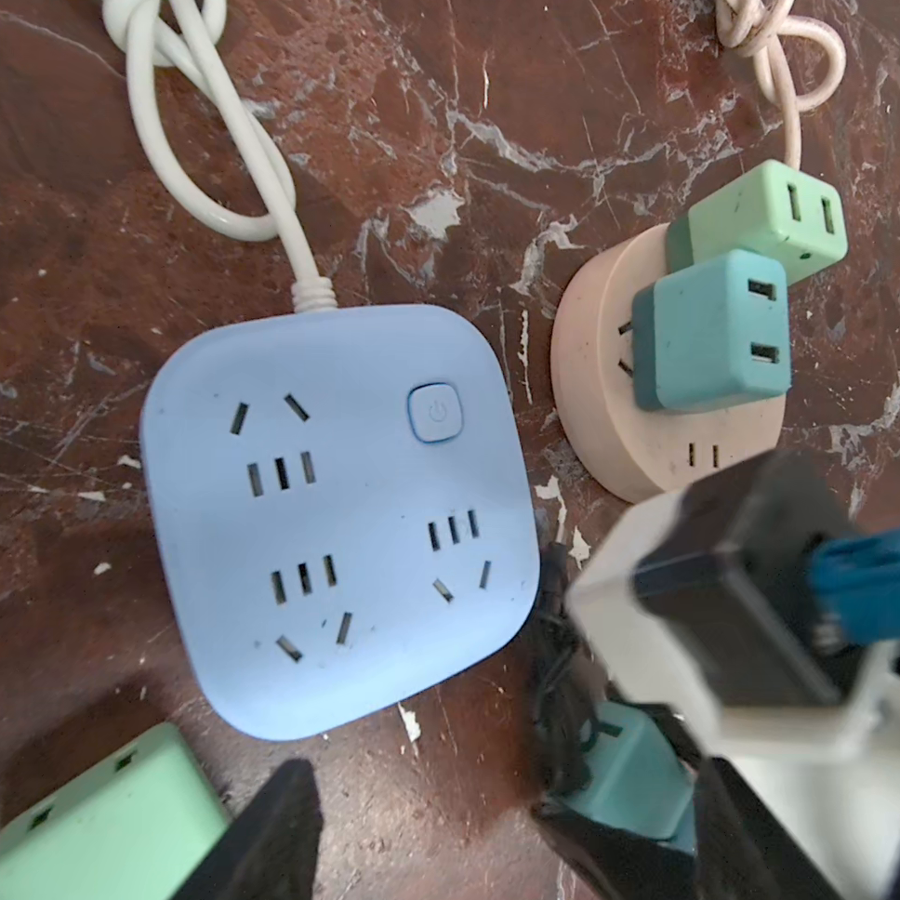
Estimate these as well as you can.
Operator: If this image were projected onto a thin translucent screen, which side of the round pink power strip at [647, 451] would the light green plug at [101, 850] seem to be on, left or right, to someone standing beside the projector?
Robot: left
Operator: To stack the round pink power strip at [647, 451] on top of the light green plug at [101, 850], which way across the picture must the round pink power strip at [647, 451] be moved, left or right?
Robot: left
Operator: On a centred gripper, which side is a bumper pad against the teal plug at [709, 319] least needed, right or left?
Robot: left
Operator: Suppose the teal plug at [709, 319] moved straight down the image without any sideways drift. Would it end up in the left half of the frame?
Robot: no
